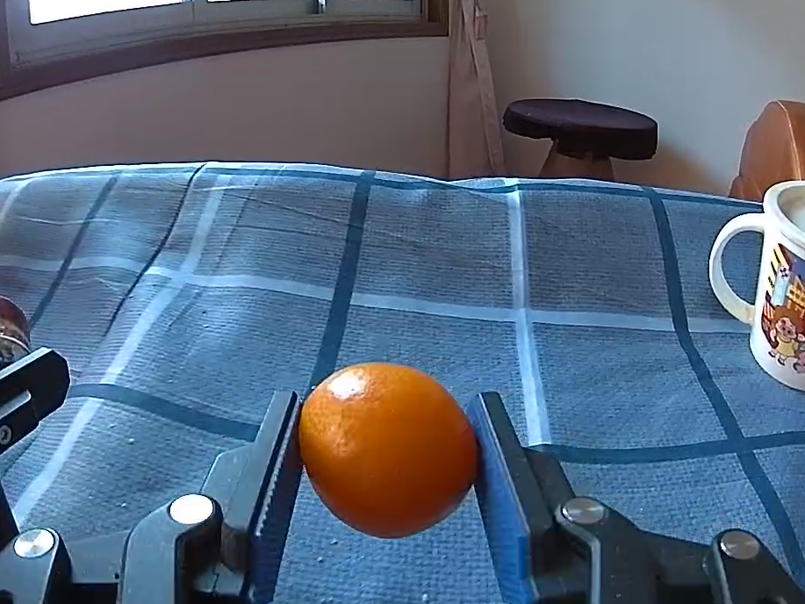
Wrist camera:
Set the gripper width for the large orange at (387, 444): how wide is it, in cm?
3.3 cm
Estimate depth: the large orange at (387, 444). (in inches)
3.8 in
